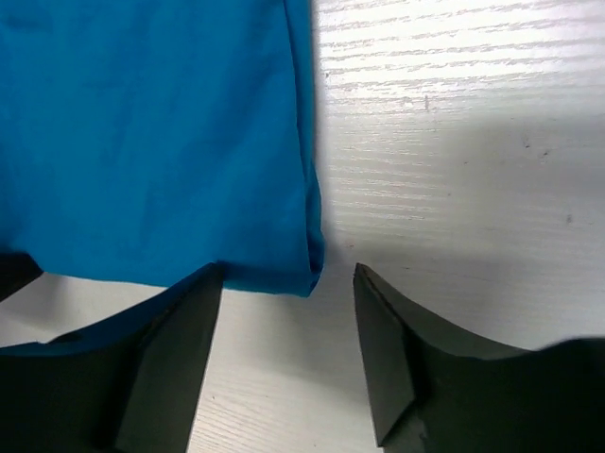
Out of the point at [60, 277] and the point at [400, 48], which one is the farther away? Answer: the point at [60, 277]
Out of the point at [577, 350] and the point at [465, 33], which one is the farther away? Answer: the point at [465, 33]
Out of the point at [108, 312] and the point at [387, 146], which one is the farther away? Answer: the point at [108, 312]
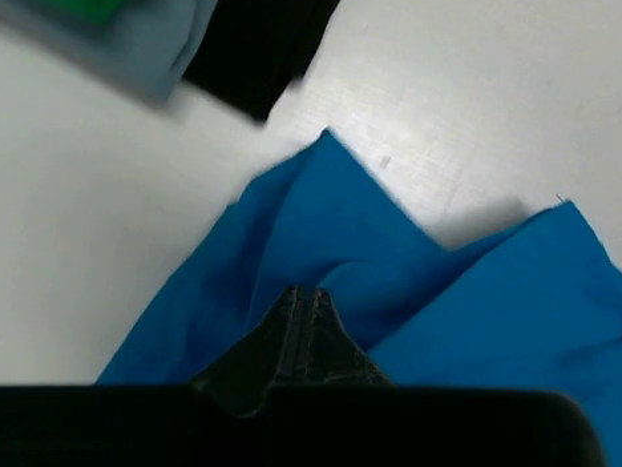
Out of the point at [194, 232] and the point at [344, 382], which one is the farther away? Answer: the point at [194, 232]
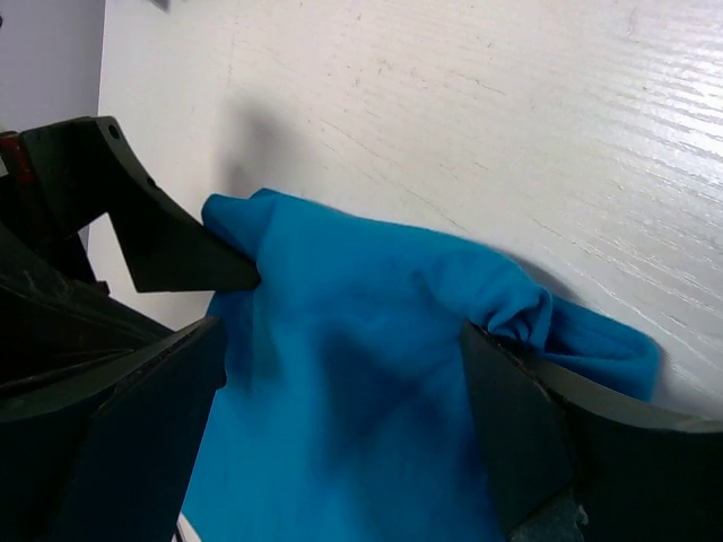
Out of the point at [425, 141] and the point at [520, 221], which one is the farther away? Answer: the point at [425, 141]
